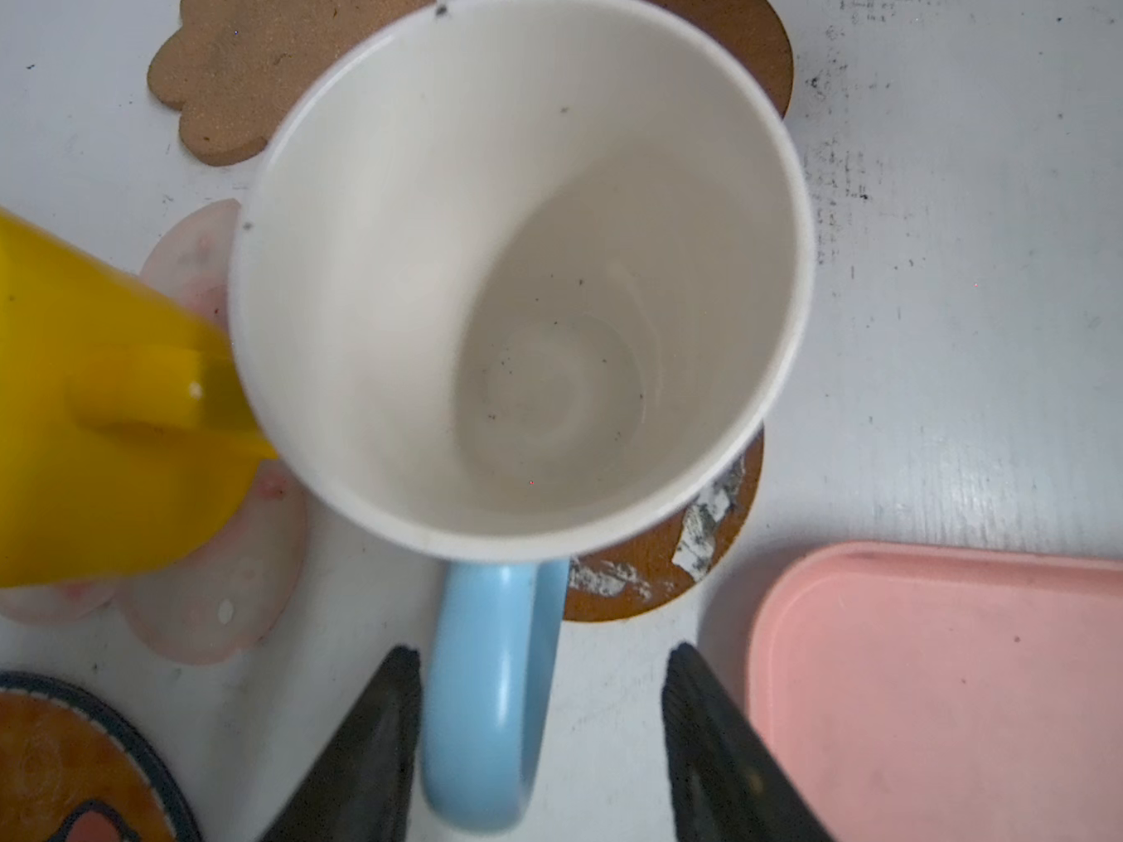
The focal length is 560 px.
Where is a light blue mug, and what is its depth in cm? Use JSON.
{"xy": [504, 137], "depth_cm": 10.4}
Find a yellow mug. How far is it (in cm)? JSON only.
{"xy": [2, 427], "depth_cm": 10.2}
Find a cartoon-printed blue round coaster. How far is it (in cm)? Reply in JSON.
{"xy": [2, 768], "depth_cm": 17.4}
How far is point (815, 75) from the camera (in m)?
0.213
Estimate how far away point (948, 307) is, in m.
0.183
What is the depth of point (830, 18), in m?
0.219
